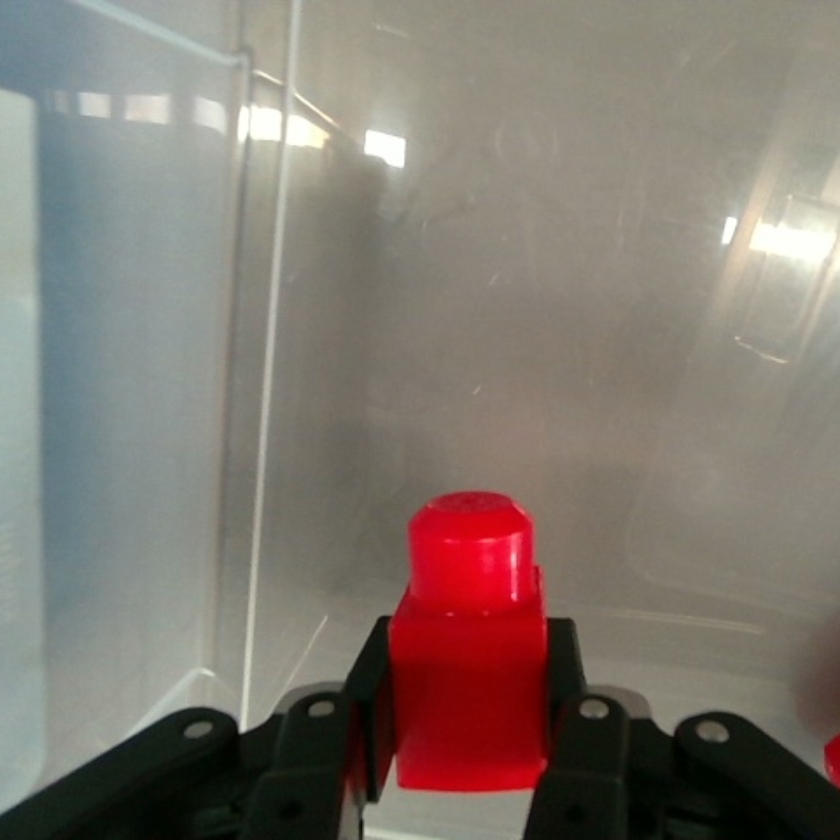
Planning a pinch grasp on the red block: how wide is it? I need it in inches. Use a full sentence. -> To fit around the red block, the fingers should spread 1.2 in.
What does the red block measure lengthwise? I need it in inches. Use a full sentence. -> In the real world, the longest dimension of the red block is about 2.4 in.
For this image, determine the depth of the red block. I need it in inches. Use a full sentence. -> The z-distance from the camera to the red block is 5.3 in.
